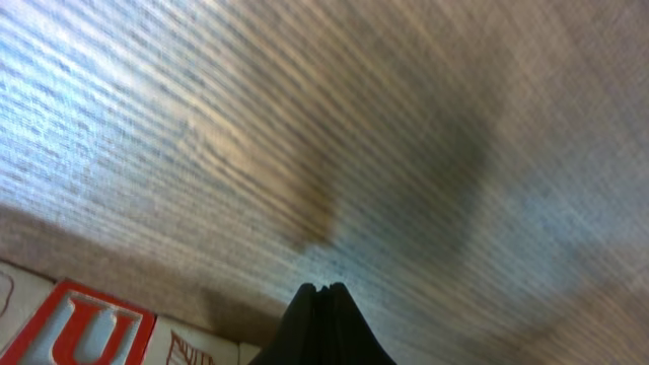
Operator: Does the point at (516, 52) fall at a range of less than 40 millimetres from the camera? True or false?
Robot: false
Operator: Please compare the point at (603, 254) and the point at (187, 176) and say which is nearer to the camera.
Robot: point at (187, 176)
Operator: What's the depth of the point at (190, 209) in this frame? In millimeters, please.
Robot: 92
